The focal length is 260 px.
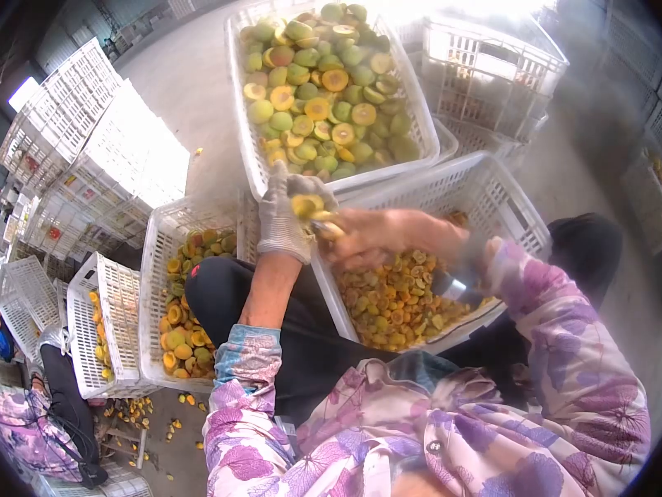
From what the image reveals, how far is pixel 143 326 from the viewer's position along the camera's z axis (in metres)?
0.527

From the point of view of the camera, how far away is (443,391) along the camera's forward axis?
280mm

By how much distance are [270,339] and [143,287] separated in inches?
20.48

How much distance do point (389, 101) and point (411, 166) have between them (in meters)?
0.157

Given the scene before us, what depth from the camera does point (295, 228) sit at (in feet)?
1.023

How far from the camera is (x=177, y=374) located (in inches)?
21.58

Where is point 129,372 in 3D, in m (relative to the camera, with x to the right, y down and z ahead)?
(-0.622, 0.395, 0.534)

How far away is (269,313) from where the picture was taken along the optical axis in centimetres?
30.7

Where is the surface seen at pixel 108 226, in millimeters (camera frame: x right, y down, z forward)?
(-979, -84, 798)

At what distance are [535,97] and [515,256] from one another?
42.1cm

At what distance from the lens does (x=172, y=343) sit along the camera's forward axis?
569mm

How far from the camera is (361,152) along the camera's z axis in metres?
0.500

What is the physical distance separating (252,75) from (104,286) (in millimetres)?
807

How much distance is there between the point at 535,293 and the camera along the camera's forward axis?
230 millimetres

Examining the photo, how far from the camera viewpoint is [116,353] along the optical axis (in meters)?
0.521

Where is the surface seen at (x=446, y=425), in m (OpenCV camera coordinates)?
(0.108, 0.166, 0.178)

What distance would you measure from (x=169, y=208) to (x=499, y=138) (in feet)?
3.142

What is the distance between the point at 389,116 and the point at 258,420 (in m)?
0.555
